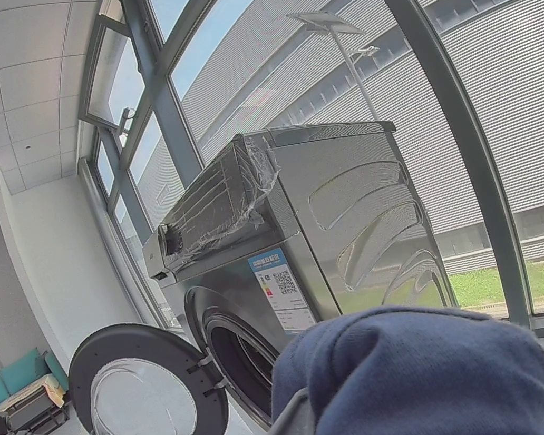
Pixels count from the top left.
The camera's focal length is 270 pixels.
**Question:** Please report the distance between the lens and the surface at <158, 335>.
**Answer:** 0.63m

**Question:** Please report the distance between the lens and the surface at <252, 420>.
**Answer:** 0.63m

**Question:** Please report the distance between the lens and the surface at <163, 184>.
**Answer:** 2.39m

**Question:** Please report the distance between the lens and the surface at <282, 101>.
**Answer:** 1.21m

**Question:** Please report the distance between the lens and the surface at <161, 57>.
**Answer:** 1.77m

**Question:** Please report the distance between the lens and the surface at <124, 226>.
**Answer:** 3.74m

**Question:** What's the camera depth reading for the surface at <235, 60>?
**Answer:** 1.36m

